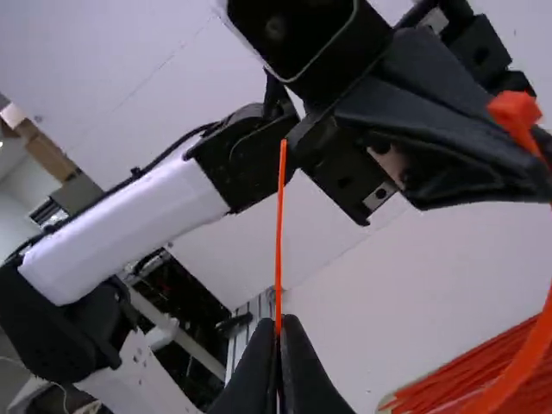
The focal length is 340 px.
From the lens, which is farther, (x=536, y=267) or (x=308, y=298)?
(x=308, y=298)

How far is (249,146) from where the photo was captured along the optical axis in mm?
222

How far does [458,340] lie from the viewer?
0.510 m

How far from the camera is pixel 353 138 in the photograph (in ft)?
0.477

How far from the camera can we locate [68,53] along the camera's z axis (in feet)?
2.151

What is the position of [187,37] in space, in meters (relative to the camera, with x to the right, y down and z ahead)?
(-0.175, -0.340, 0.657)

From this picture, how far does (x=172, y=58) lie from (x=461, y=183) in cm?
68.3

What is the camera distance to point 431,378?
0.489 meters

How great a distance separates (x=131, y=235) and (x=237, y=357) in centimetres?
59.3

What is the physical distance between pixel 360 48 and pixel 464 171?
65 millimetres

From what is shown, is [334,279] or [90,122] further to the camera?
[334,279]

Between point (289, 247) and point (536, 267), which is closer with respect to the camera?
point (536, 267)

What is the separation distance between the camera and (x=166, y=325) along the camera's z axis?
115.3 cm

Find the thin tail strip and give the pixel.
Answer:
[280, 224]

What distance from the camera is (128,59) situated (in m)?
0.666

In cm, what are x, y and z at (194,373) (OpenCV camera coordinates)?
(-53.2, 104.9, 216.4)

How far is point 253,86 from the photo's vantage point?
0.700 metres

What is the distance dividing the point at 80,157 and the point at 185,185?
2.059 ft
